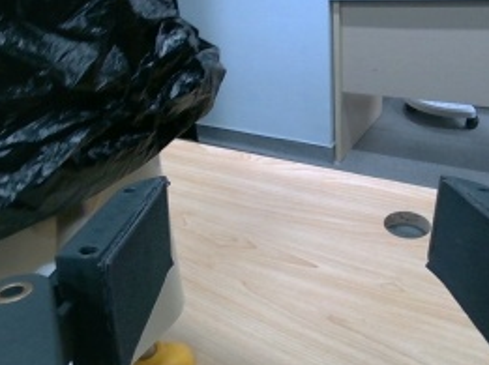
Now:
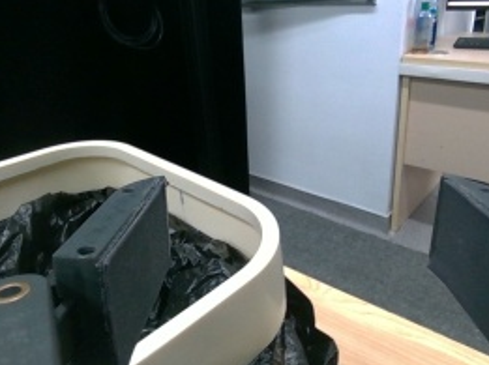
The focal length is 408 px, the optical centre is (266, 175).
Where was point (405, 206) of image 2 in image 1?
[348, 136]
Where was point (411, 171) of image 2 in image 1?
[350, 99]
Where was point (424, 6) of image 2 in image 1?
out of view
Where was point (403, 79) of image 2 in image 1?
[334, 4]
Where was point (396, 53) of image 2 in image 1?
out of view
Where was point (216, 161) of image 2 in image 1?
hidden
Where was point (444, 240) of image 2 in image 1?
on the gripper
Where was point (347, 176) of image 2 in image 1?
[290, 112]
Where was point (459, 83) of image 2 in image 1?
[386, 2]
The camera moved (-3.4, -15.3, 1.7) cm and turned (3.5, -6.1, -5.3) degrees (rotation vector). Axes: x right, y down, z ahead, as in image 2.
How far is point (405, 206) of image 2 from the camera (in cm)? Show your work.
In image 1: (348, 136)
Lens distortion: small
With the camera's turn undone = (348, 136) rotated by (-3.5, 6.1, 5.3) degrees = (396, 170)
Disparity in y = 170 - 206 = -36 px
Pixels from centre = 170 - 175 = -5 px
Depth = (focal length * move down - pixels from centre * move ahead) / disparity = (408 * (-15.3) - (-5) * 1.7) / (-36) = (-6242.4 - (-8.5)) / (-36) = -6233.9 / (-36) = 173.2 cm
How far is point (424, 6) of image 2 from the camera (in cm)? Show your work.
In image 1: out of view, so can't triangulate
Depth ≈ 134.1 cm
